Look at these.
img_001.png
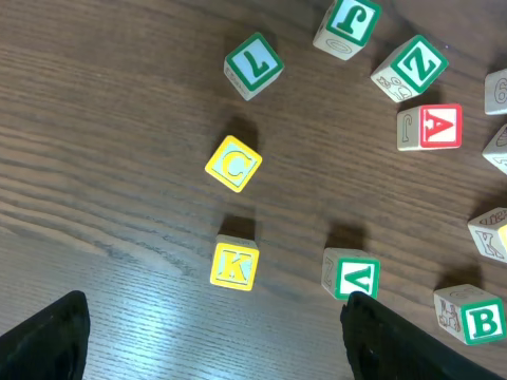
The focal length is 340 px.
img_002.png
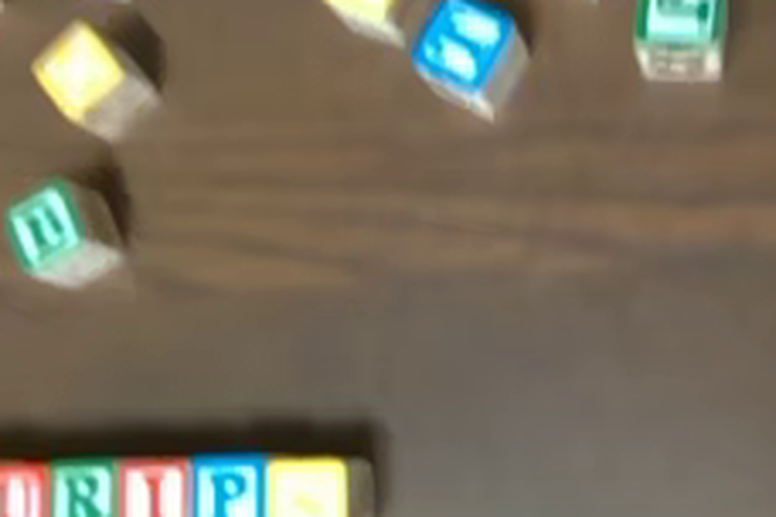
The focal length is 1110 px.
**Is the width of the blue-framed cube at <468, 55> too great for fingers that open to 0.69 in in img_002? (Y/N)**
Y

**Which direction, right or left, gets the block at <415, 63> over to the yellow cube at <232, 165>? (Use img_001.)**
Left

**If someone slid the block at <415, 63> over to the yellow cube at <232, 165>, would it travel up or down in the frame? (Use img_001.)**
Down

